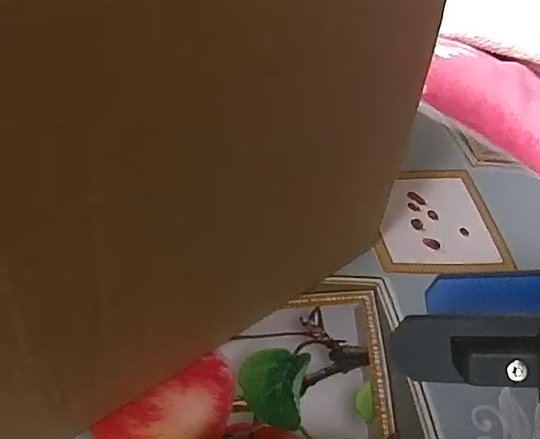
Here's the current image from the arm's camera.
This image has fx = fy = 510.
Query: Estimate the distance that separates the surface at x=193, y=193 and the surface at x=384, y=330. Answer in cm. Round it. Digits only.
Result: 10
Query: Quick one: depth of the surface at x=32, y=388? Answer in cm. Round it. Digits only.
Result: 10
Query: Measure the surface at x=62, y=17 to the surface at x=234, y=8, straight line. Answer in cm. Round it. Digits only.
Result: 3
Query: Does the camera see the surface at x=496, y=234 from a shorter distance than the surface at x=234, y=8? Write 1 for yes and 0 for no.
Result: 0
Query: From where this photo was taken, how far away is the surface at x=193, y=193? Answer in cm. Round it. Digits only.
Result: 10
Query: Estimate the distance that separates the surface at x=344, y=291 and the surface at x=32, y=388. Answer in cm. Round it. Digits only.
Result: 12
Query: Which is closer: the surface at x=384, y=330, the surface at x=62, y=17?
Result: surface at x=62, y=17
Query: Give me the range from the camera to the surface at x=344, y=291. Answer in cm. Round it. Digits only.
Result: 18
